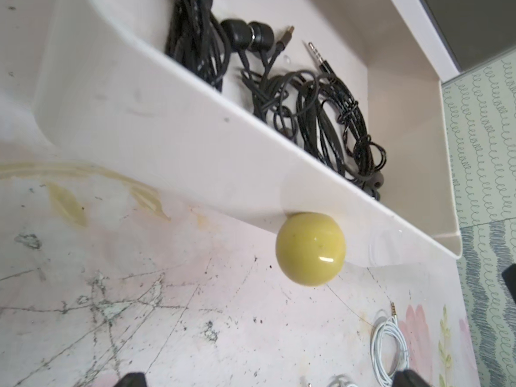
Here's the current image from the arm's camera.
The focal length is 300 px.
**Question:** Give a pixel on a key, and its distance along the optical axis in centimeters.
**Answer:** I don't see the key anywhere in the frame.

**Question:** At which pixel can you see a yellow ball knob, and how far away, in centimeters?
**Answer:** [311, 248], 11 cm

